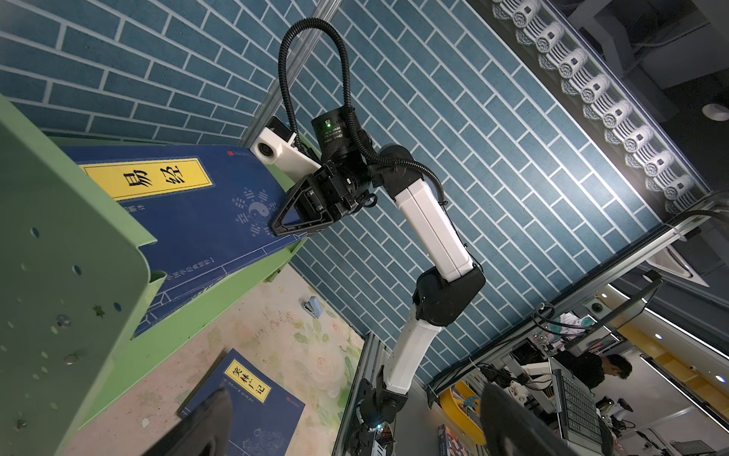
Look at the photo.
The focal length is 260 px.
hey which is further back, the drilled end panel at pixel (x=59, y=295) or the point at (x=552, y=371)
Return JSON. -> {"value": "point at (x=552, y=371)"}
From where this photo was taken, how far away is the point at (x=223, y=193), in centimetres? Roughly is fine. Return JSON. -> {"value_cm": 27}
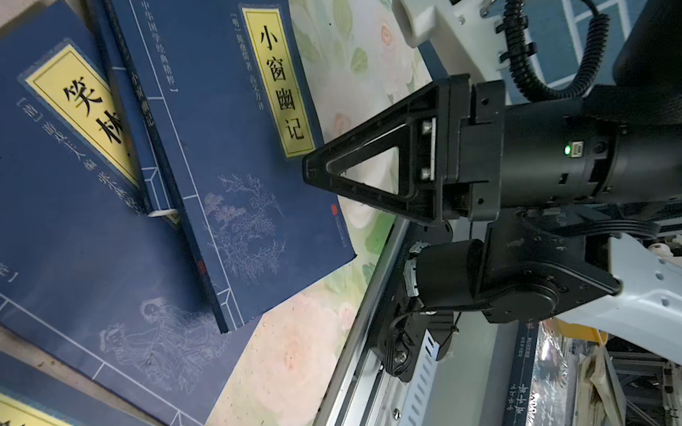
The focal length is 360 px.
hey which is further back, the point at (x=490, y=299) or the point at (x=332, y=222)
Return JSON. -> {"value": "point at (x=490, y=299)"}
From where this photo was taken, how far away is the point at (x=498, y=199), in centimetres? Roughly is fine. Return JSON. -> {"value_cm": 19}
